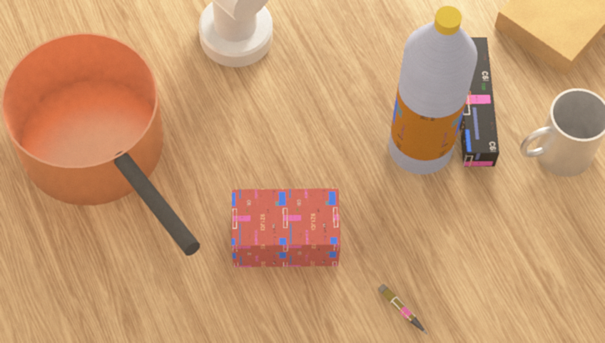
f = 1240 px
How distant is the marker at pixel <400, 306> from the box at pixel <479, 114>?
I'd say 0.29 m.
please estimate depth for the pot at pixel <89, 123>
I'd say 1.68 m.
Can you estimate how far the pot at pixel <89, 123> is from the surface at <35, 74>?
It comes to 0.10 m.
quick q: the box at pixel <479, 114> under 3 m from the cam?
yes
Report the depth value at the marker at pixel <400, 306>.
Its depth is about 1.57 m.
